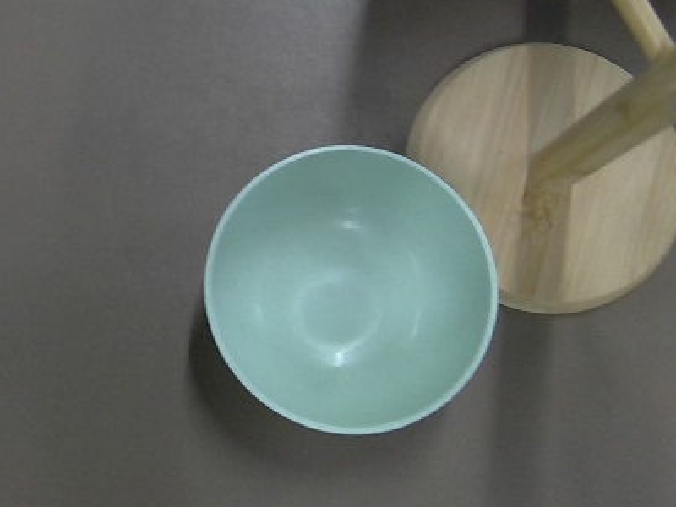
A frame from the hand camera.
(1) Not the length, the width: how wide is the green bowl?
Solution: Around 13.4 cm
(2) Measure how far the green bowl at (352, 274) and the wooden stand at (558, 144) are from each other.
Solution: Around 11.9 cm
